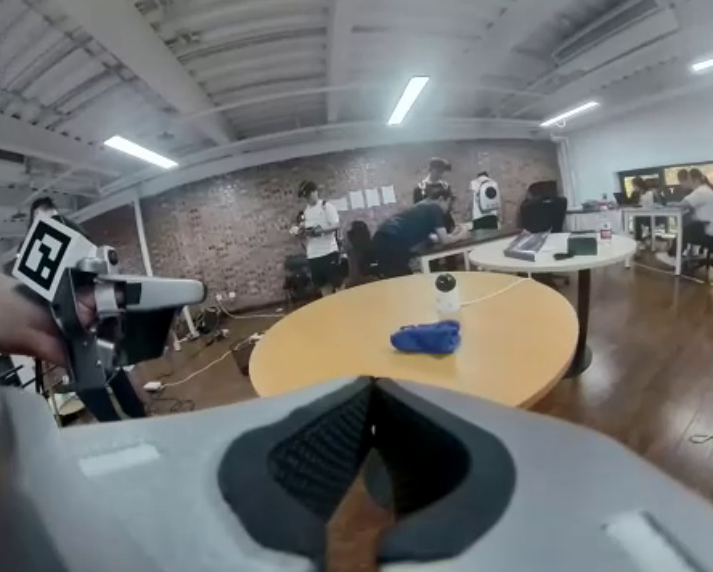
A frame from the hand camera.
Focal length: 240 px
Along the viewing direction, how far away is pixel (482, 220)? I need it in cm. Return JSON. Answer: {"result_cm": 308.5}
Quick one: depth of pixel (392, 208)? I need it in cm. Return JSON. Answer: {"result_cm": 372.2}
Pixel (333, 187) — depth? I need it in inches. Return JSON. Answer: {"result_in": 140.3}
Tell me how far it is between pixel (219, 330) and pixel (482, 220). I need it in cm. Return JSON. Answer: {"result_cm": 396.4}
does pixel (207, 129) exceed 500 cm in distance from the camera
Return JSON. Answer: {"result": false}
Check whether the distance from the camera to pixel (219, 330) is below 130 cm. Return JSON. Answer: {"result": false}
